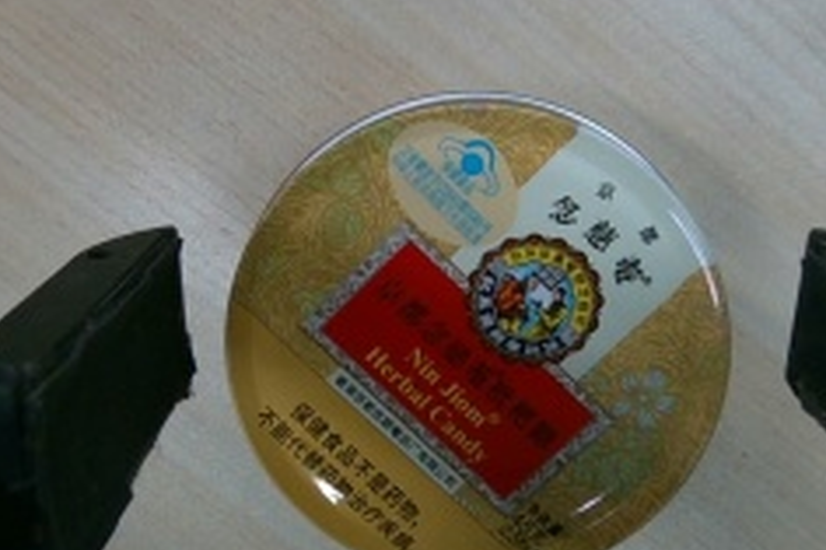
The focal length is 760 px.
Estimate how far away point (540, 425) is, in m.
0.106
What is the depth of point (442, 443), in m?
0.107
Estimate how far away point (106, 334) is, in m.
0.075
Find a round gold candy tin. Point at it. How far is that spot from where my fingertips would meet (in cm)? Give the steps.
Where the fingertips would meet: at (478, 274), depth ≈ 11.2 cm
Round gold candy tin: at (477, 338), depth ≈ 10.4 cm
Forward = object depth - fingertip depth = 10.4 - 11.2 = -0.8 cm
Right of the fingertips ≈ -0.1 cm
Down from the fingertips ≈ 0.8 cm
Distance = √(forward² + right² + down²) = √((-0.8)² + (-0.1)² + 0.8²) = 1.1 cm
